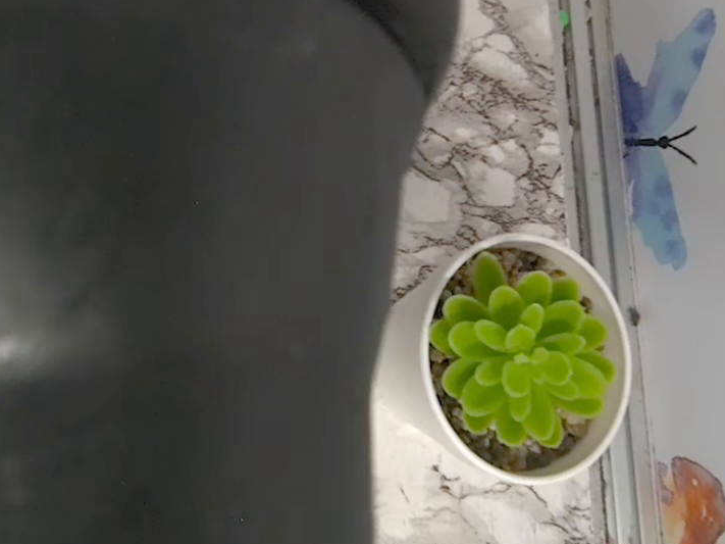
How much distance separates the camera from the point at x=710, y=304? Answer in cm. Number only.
42.3
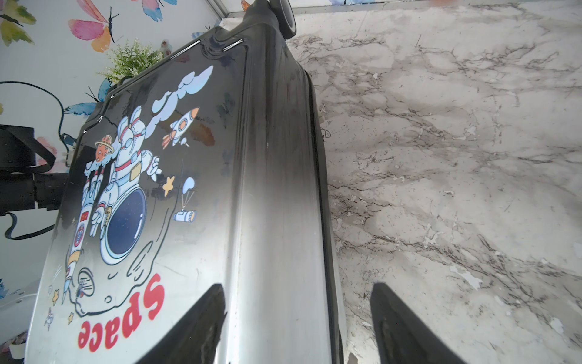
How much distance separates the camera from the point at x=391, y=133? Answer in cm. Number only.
34.3
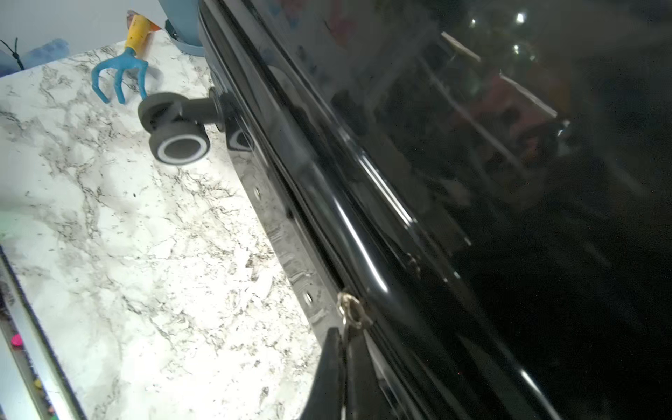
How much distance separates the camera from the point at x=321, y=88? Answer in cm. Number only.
9.1
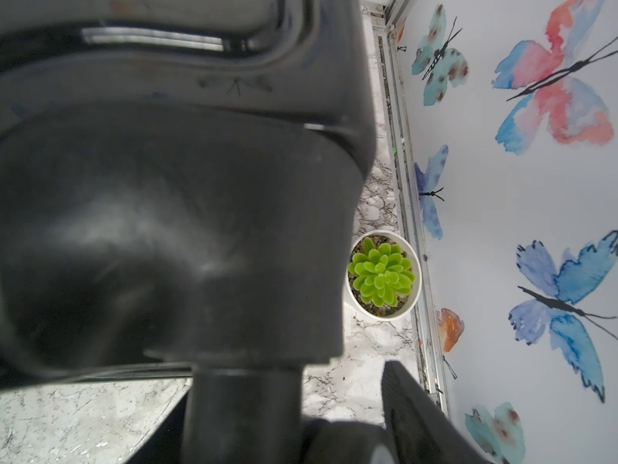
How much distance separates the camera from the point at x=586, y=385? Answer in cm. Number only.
25.8
